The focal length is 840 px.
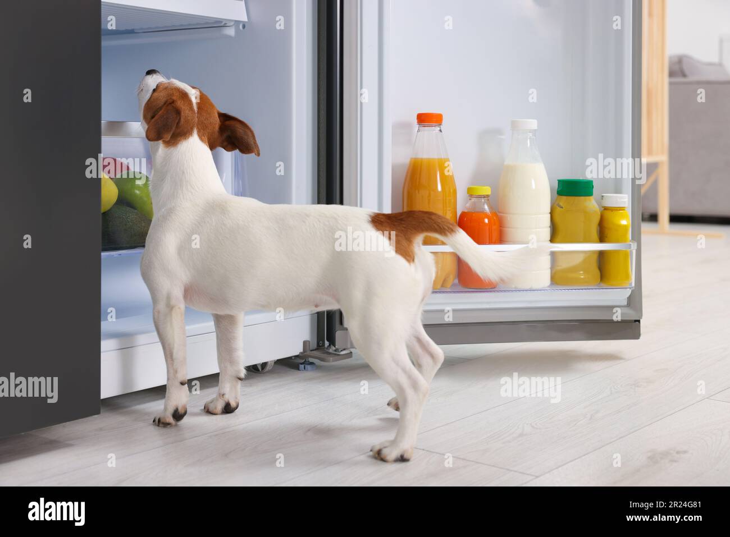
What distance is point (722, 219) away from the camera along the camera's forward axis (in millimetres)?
4766

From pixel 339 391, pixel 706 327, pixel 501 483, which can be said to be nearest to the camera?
pixel 501 483

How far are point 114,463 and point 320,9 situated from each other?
0.93 meters

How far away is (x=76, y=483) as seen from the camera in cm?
110

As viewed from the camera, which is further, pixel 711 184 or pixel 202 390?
pixel 711 184

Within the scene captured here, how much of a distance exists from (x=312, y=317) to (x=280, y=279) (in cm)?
50

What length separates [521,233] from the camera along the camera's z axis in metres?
1.68

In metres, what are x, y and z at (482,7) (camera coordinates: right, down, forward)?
(0.24, -0.54, 1.72)

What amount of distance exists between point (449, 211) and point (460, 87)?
0.28 m

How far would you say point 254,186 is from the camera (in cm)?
168

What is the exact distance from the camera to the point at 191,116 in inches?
50.8

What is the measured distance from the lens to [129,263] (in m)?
1.74

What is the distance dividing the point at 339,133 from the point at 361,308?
0.59 meters

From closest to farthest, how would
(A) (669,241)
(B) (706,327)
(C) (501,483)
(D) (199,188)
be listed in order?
(C) (501,483), (D) (199,188), (B) (706,327), (A) (669,241)

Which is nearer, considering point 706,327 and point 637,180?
point 637,180

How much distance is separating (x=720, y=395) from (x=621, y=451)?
0.41m

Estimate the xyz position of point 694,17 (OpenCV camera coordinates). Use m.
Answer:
(2.45, -1.87, 6.23)

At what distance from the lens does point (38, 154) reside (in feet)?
3.69

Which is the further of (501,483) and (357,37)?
(357,37)

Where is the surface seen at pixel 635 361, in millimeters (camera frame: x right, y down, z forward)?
(586, 201, 1818)

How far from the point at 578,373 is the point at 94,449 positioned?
963 millimetres

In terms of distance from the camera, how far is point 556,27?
1749 mm

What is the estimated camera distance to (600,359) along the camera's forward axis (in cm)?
184
